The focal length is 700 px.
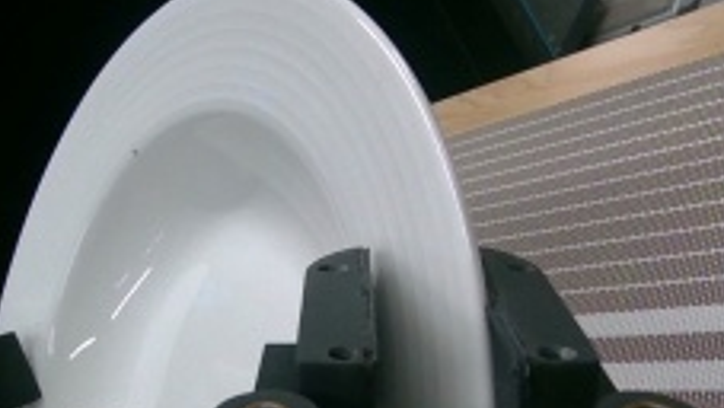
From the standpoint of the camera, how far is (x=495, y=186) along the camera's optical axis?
369 millimetres

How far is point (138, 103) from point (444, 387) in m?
0.15

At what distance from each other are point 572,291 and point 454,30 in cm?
122.4

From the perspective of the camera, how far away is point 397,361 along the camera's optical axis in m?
0.09

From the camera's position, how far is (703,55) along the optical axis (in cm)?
33.6

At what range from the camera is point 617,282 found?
0.27 m

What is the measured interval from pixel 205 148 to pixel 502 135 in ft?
0.82

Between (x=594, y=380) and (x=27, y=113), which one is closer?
(x=594, y=380)

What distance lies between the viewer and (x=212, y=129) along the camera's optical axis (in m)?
0.18

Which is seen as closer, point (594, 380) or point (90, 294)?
point (594, 380)

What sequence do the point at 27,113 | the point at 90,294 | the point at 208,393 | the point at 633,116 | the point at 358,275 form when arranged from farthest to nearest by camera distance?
1. the point at 27,113
2. the point at 633,116
3. the point at 90,294
4. the point at 208,393
5. the point at 358,275

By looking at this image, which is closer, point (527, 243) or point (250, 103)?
point (250, 103)

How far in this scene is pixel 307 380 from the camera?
73 millimetres

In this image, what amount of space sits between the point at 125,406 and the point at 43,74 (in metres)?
1.06

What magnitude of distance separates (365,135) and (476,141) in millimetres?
313

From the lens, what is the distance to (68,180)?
0.733ft

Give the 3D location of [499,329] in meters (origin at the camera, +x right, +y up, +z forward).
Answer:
(0.016, -0.015, 0.081)

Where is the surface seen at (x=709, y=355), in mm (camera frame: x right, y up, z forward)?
(111, -49, 218)

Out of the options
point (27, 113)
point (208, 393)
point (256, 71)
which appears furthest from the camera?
point (27, 113)

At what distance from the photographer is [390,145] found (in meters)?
0.10

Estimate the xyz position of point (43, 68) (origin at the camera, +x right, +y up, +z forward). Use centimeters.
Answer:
(-51.3, 21.6, 113.5)

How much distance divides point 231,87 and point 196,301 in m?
0.07

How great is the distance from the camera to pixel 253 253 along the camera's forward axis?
18.3cm
